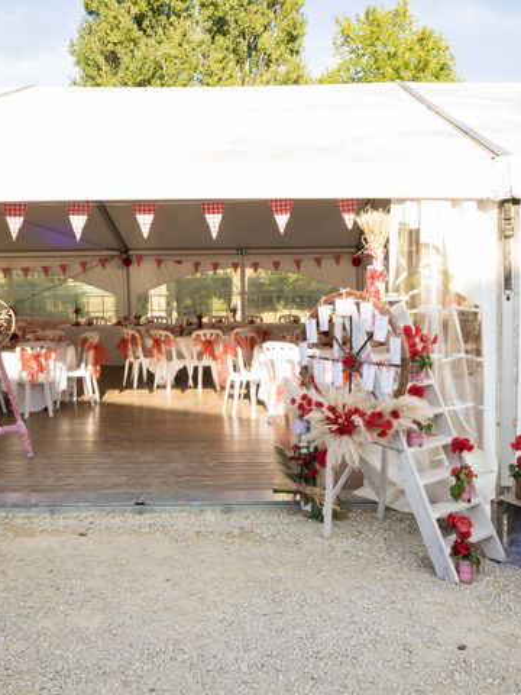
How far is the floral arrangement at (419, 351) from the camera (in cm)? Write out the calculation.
Opposite edges: (411, 323), (423, 372)
Real span ≈ 26.6 cm
Span in the image = √((423 - 411)² + (372 - 323)²) = 50 px
Focal length ≈ 700 px
Depth = focal length · real span / span in the image = 700 · 26.6 / 50 = 372.4 cm
